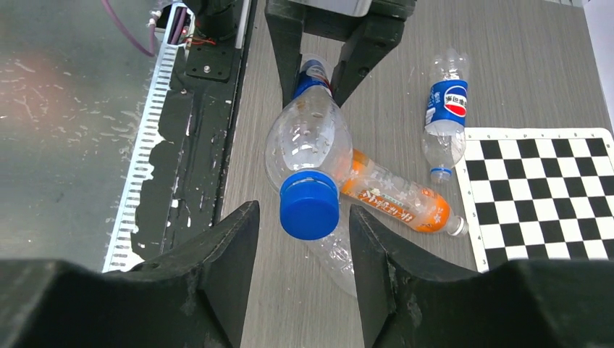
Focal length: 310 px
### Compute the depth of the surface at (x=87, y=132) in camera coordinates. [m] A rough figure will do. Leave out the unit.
0.45

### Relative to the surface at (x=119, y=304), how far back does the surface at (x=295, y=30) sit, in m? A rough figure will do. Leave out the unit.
0.13

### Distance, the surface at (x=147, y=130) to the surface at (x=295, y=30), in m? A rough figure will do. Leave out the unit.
0.37

